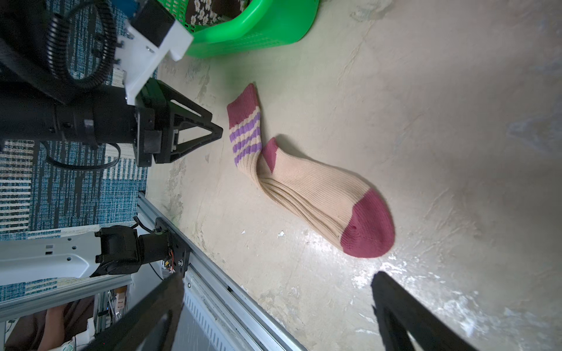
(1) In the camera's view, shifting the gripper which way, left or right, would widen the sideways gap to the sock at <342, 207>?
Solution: Left.
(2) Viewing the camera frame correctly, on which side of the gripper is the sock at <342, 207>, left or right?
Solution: Right.
